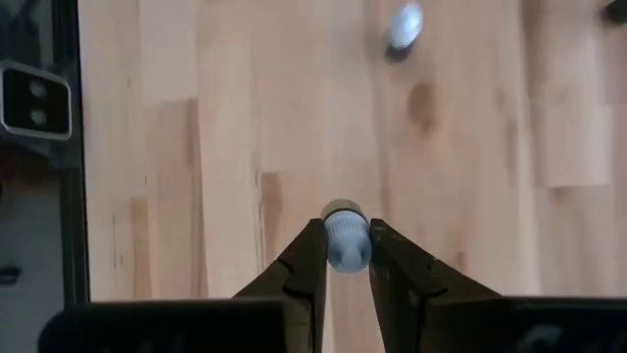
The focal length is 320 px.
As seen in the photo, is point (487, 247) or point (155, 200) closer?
point (487, 247)

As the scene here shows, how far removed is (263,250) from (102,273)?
0.125 m

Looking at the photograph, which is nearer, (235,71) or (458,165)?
(458,165)

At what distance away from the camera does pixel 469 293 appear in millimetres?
59

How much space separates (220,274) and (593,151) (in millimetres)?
255

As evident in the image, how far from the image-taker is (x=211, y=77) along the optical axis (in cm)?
22.7

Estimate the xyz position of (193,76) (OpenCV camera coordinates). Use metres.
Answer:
(-0.090, -0.073, 0.229)

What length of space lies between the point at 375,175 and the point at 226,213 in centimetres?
10.7

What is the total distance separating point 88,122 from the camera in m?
0.239

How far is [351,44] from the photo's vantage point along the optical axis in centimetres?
21.5

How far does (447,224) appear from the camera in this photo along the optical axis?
0.205 m

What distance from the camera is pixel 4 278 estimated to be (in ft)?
0.801

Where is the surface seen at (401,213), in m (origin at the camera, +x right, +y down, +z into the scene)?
(0.055, 0.023, 0.208)

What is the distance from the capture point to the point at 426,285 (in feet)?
0.203

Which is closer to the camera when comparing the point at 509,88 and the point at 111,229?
the point at 509,88

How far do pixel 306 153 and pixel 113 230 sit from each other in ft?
0.510

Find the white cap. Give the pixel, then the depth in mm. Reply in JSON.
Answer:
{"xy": [345, 246], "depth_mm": 97}

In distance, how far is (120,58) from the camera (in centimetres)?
23.7
